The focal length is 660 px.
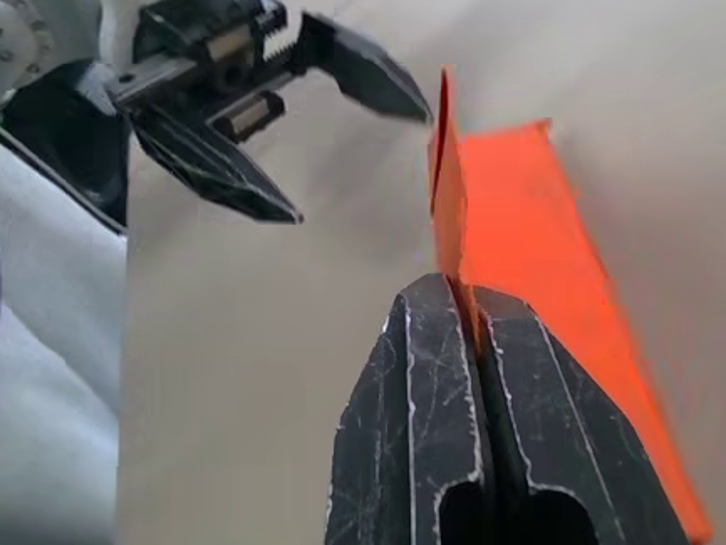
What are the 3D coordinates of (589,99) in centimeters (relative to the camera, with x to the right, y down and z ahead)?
(7.8, -5.9, 21.7)

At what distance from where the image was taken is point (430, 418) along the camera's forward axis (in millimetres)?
65

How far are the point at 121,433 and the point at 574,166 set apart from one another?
218 mm

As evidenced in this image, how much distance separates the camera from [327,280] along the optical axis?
0.26m

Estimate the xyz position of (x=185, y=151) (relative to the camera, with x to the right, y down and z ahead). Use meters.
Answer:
(-0.060, -0.041, 0.226)

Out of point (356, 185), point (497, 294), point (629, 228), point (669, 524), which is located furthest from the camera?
point (356, 185)

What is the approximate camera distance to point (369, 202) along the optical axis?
0.900ft

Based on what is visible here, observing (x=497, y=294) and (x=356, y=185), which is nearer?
(x=497, y=294)

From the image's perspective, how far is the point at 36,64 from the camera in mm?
286

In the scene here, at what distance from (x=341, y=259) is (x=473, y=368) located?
19.6cm

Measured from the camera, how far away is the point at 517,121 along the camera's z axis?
0.777ft

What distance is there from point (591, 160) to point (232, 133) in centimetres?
13.4

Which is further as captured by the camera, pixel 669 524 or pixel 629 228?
pixel 629 228

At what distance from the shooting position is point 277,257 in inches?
11.53

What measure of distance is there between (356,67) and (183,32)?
0.07m

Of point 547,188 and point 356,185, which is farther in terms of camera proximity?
point 356,185

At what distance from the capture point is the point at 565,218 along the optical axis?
18.3 centimetres

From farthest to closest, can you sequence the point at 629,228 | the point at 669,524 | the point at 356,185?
the point at 356,185
the point at 629,228
the point at 669,524

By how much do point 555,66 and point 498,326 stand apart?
191mm

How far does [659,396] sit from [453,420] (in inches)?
4.18

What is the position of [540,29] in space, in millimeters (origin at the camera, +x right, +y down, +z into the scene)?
(73, -100, 259)

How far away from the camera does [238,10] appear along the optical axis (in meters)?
0.23

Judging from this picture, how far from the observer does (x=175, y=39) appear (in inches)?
9.03
